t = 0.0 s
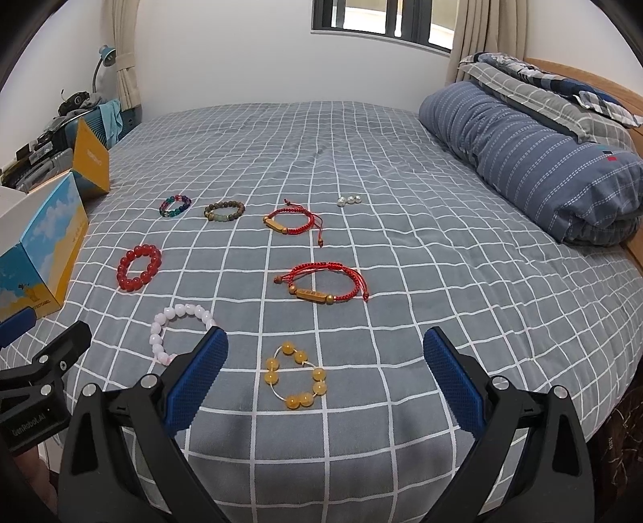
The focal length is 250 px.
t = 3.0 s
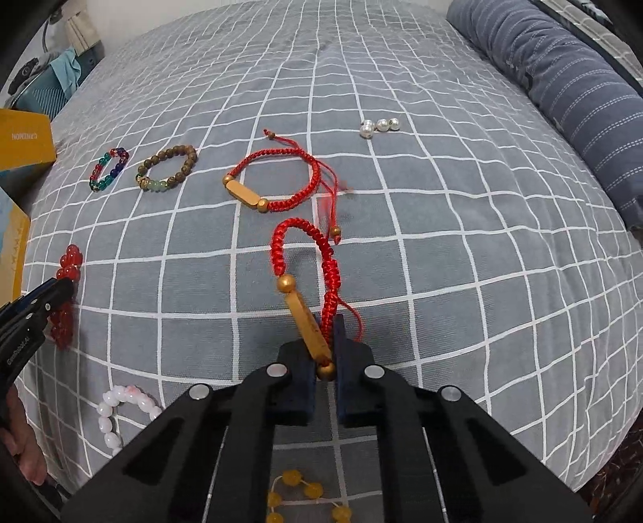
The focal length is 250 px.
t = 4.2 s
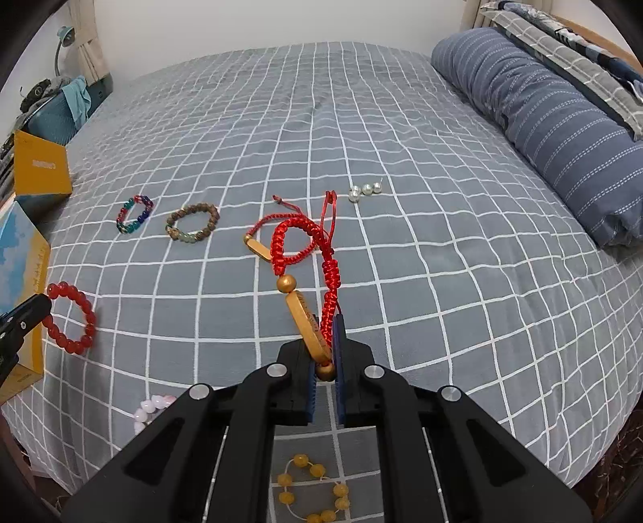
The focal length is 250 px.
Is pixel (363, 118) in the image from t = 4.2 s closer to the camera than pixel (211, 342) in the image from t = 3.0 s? No
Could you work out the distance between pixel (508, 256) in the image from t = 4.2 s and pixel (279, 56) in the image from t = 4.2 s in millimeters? 911 mm
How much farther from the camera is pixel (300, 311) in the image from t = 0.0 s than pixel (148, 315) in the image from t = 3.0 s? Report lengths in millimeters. 103 mm
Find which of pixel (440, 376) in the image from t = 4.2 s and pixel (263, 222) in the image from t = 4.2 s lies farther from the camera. Pixel (263, 222) in the image from t = 4.2 s
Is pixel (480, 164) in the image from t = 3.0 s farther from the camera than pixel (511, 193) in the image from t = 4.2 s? No
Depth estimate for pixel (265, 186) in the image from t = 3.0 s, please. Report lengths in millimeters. 160 mm
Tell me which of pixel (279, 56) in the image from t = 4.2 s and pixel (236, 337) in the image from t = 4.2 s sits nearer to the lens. Pixel (236, 337) in the image from t = 4.2 s
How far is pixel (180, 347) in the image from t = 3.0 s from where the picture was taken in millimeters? 116 mm
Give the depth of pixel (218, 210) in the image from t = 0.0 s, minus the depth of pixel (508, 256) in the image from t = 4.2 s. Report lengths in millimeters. 122 mm
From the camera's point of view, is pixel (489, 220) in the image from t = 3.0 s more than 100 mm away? Yes
